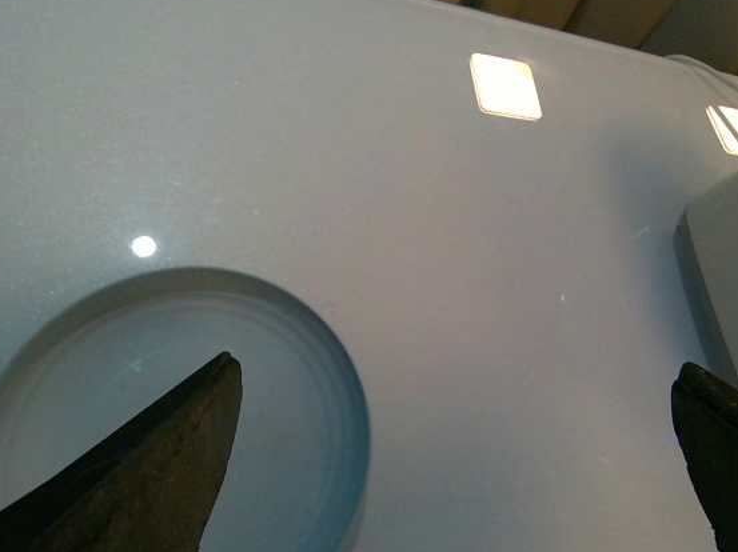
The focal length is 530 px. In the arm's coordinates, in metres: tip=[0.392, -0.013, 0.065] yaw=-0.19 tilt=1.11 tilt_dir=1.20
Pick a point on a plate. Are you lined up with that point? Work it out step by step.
Plate: at (111, 363)
Going straight down, the gripper lands at: (264, 513)
Offset right in the image ≈ -0.098 m
Offset up in the image ≈ 0.073 m
Image right, in the arm's axes = (cos(yaw), sin(yaw)) = (cos(-0.19), sin(-0.19)) = (0.982, -0.189)
Image up, in the arm's axes = (-sin(yaw), cos(yaw)) = (0.189, 0.982)
Move = offset right × image right + offset up × image up = -0.098 × (0.982, -0.189) + 0.073 × (0.189, 0.982) = (-0.082, 0.090) m
New position = tip + move = (0.392, -0.013) + (-0.082, 0.090) = (0.310, 0.077) m
Length of the move = √((-0.082)² + 0.090²) = 0.122 m
Lined up (within 0.02 m)? 0.122 ≥ 0.02, so no
